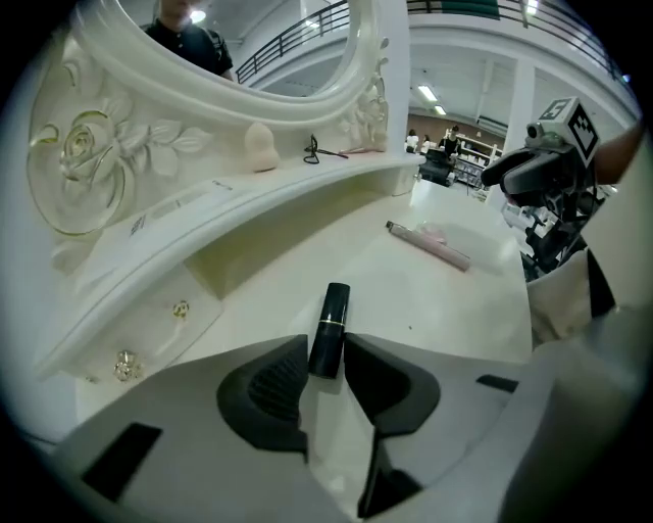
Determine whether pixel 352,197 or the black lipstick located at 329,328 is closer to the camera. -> black lipstick located at 329,328
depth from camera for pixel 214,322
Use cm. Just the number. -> 12.5
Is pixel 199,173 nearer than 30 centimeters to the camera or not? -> Yes
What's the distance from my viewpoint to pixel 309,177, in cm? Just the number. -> 13.6
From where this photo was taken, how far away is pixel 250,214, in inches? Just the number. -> 4.0
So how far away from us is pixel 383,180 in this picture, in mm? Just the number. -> 328
